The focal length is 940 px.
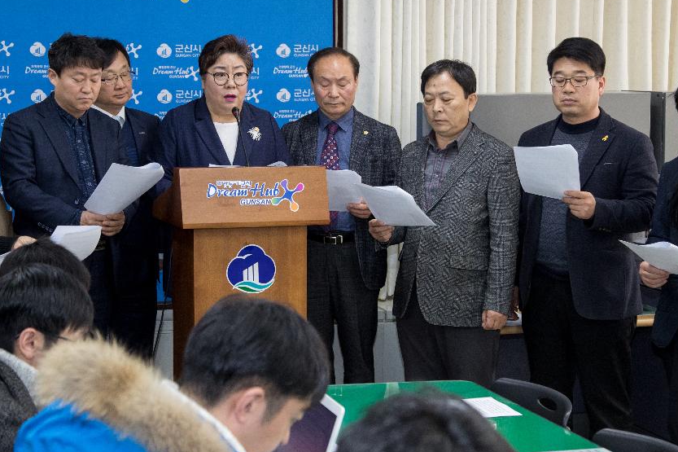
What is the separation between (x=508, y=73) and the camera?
6107 mm

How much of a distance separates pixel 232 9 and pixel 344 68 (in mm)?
1839

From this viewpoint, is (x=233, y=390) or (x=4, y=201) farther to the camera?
(x=4, y=201)

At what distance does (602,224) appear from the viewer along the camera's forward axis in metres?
3.54

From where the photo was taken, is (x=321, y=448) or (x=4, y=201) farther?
(x=4, y=201)

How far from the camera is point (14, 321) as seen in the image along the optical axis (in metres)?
1.83

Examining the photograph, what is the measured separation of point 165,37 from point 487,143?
2.52m

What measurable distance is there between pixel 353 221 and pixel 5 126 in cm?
149

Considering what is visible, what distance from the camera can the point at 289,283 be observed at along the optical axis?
11.0 feet

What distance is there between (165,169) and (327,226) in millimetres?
721

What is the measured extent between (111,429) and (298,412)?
0.30 m

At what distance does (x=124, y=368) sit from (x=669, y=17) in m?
5.91

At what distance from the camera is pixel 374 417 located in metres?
0.92

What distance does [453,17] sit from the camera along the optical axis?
19.4 feet

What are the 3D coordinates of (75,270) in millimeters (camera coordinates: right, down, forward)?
(-604, 103, 2118)

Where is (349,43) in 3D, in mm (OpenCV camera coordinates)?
(66, -1123, 5740)

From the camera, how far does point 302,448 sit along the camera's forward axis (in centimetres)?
209

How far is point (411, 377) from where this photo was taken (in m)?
3.85

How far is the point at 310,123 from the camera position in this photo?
4136 mm

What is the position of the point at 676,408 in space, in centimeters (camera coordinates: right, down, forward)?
(118, 63, 340)

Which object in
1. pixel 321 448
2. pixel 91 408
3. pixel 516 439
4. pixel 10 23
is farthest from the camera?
pixel 10 23

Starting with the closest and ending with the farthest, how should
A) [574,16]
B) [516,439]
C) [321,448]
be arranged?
[321,448] → [516,439] → [574,16]
